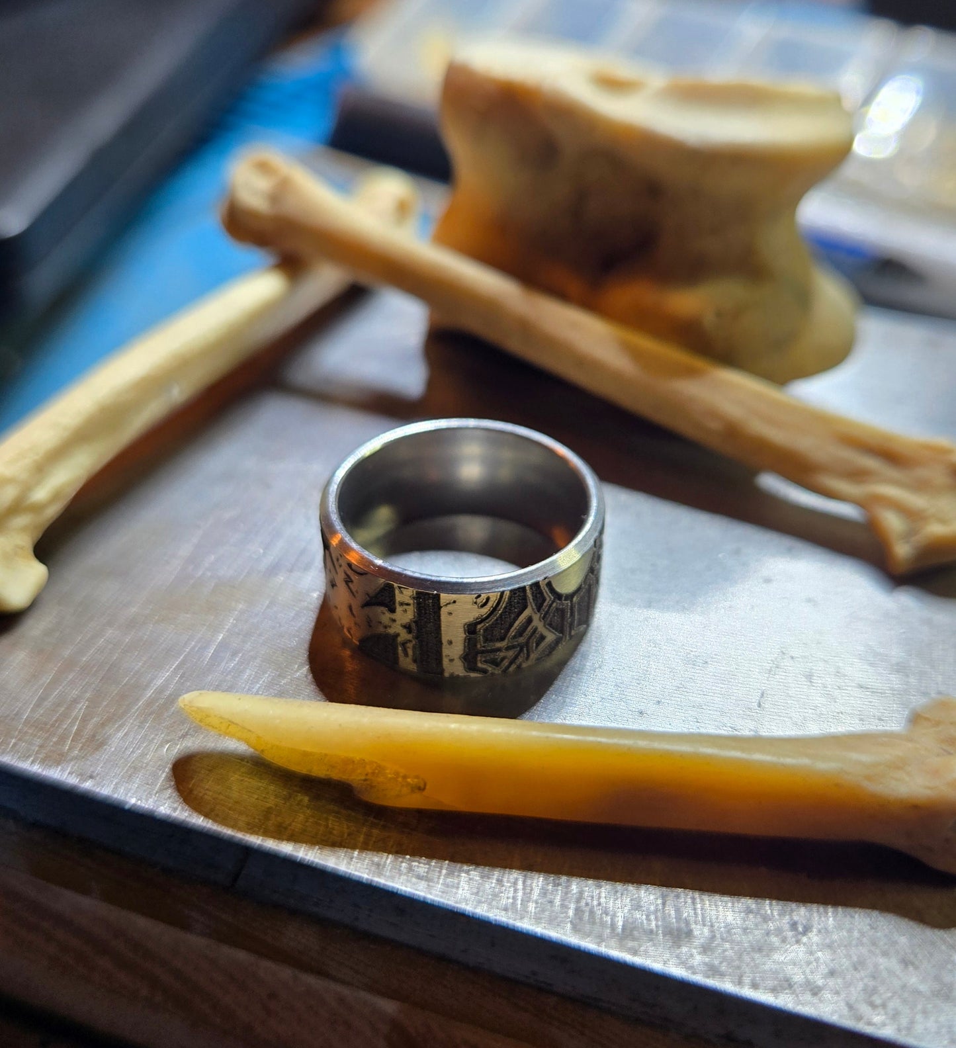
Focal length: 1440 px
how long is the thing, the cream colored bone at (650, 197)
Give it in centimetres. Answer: About 4.3 centimeters.
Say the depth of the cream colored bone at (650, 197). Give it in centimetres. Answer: About 13.5 centimeters.
